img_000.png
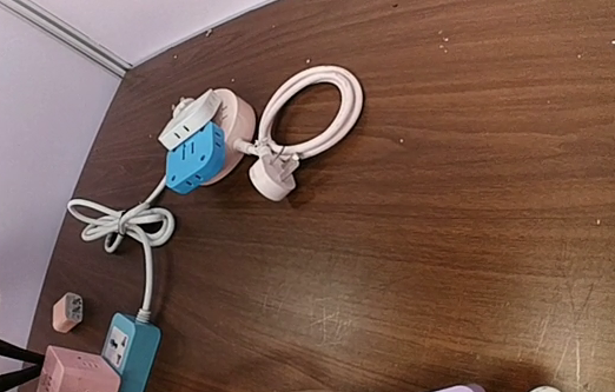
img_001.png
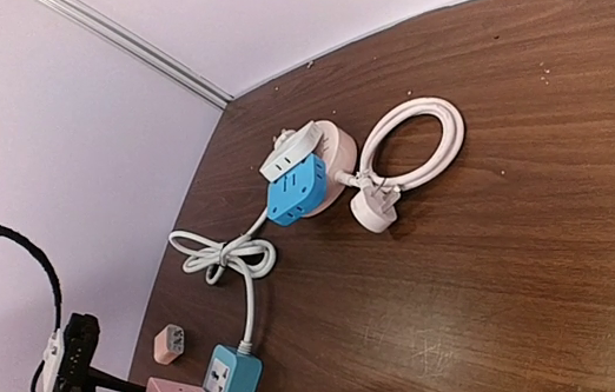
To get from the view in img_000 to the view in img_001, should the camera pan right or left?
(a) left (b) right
(a)
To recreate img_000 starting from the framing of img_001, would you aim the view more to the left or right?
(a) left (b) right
(b)
